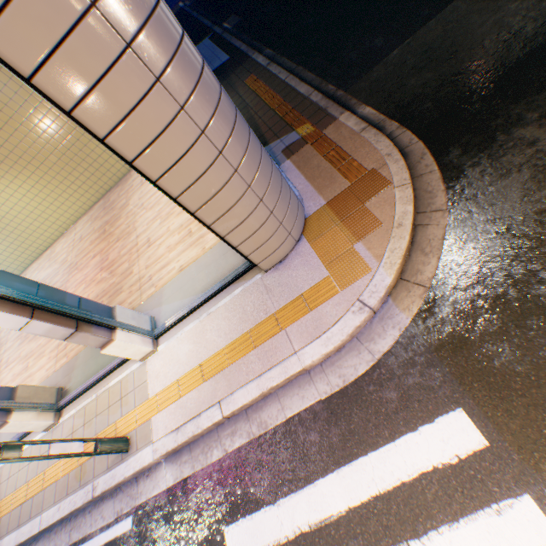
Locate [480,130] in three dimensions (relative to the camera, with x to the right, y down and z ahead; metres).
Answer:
(2.99, -2.04, 3.92)

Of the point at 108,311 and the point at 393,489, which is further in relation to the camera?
the point at 108,311

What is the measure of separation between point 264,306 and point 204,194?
6.36 ft

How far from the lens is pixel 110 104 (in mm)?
2246

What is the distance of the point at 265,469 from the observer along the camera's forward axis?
11.3ft

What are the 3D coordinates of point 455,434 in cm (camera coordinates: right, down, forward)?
(180, 160, 270)

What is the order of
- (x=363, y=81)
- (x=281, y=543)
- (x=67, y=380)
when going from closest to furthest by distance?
(x=281, y=543) < (x=363, y=81) < (x=67, y=380)

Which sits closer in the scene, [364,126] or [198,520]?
[198,520]

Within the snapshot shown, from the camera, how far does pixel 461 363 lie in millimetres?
2912

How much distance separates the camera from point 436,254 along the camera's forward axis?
350cm

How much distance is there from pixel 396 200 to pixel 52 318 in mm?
5130

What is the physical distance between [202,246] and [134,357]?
2.47 meters

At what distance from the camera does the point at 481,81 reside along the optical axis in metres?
4.27

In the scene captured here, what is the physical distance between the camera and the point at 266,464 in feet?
11.4

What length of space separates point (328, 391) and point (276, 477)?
1205 mm

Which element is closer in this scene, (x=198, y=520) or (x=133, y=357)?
(x=198, y=520)

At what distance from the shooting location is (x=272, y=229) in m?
3.96

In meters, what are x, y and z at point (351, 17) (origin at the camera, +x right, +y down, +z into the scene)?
(2.02, -6.60, 7.05)

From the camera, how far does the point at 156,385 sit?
15.5ft

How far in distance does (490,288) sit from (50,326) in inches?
221

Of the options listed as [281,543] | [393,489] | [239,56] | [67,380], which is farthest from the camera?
[239,56]

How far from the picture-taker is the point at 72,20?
1.88 m

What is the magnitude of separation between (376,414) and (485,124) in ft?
14.0
